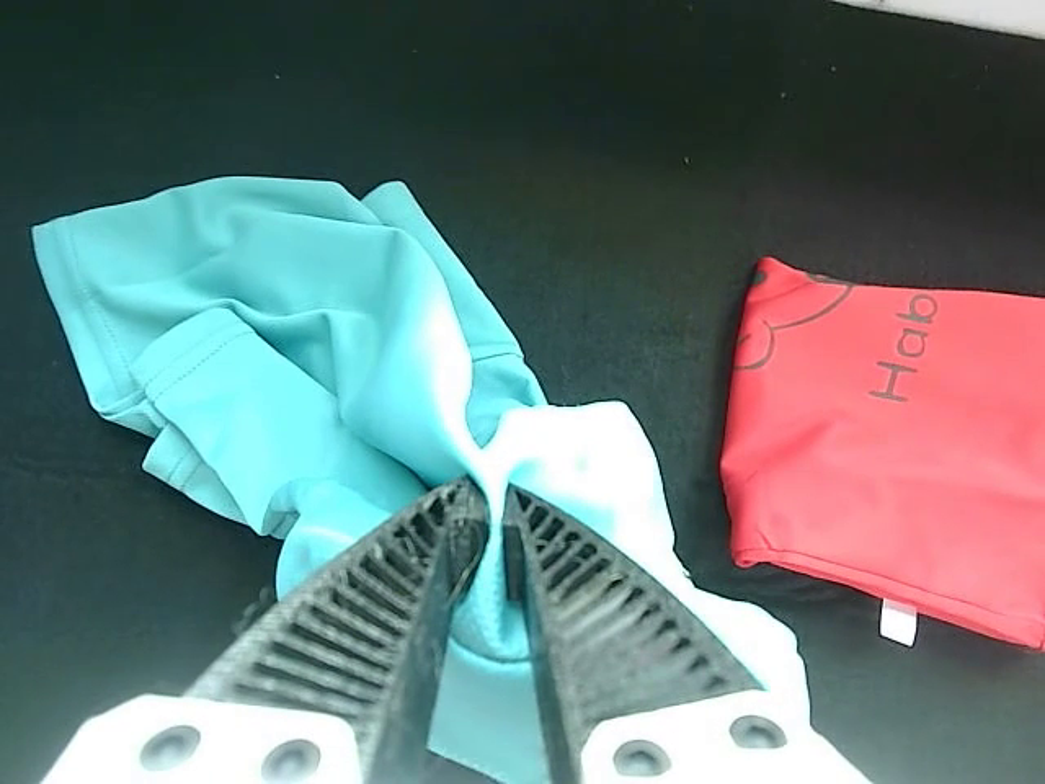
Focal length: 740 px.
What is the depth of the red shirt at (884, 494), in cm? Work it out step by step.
Physical size ≈ 14.5 cm
Opposite edges: (879, 630), (892, 289)
Size in the image = √((892 - 879)² + (630 - 289)²) = 341 px
Depth = focal length · physical size / size in the image = 740 · 14.5 / 341 = 31.5 cm
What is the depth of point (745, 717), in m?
0.08
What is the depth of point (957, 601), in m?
0.29
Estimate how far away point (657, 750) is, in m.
0.07
